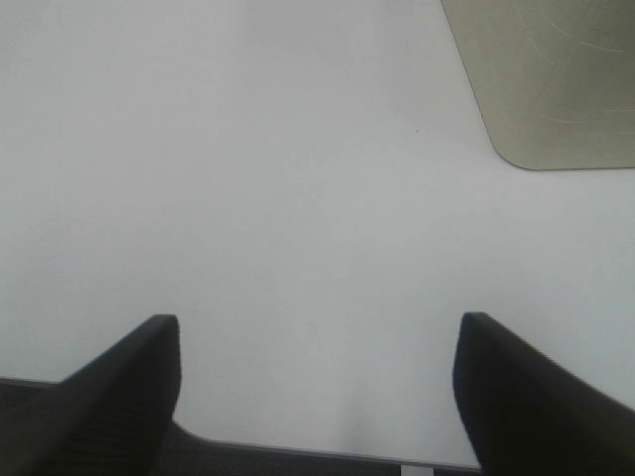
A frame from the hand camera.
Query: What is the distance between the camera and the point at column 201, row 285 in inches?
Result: 14 inches.
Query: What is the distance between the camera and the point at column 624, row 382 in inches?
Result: 13 inches.
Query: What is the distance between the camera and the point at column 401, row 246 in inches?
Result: 15 inches.
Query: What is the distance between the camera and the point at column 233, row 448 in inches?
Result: 12 inches.
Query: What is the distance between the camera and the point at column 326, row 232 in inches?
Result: 16 inches.
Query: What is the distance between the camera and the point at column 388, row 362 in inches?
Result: 13 inches.
